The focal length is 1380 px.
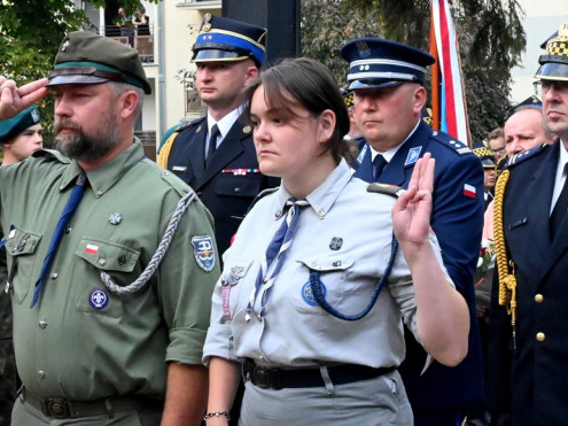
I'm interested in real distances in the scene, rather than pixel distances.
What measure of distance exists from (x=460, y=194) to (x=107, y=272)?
1667 millimetres

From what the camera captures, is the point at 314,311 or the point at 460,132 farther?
the point at 460,132

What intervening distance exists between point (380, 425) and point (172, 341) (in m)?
0.74

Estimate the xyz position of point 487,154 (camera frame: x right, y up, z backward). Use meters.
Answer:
(1.82, 0.52, -12.38)

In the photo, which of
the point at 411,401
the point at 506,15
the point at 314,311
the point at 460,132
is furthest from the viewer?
the point at 506,15

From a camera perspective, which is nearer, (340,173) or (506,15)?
(340,173)

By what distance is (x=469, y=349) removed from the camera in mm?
5263

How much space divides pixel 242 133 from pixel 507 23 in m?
12.3

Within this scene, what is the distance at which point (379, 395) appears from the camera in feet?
12.6

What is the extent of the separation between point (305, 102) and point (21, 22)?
3126cm

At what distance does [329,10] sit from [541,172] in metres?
26.3

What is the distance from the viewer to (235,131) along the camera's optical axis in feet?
20.8

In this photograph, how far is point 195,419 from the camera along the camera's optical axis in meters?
4.23

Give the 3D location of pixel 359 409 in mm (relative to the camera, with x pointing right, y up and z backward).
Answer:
(210, -543, -3811)

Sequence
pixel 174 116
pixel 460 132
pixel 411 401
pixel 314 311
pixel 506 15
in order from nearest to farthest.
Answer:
pixel 314 311, pixel 411 401, pixel 460 132, pixel 506 15, pixel 174 116

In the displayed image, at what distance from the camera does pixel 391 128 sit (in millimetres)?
5433

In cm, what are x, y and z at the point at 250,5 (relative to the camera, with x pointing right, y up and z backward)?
(-19, 118, -786)

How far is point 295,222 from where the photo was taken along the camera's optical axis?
4032mm

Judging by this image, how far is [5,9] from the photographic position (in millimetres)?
33793

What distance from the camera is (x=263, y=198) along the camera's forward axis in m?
4.33

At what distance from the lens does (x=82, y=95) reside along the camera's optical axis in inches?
172

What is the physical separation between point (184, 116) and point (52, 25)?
9.48 meters

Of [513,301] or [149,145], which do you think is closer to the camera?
[513,301]
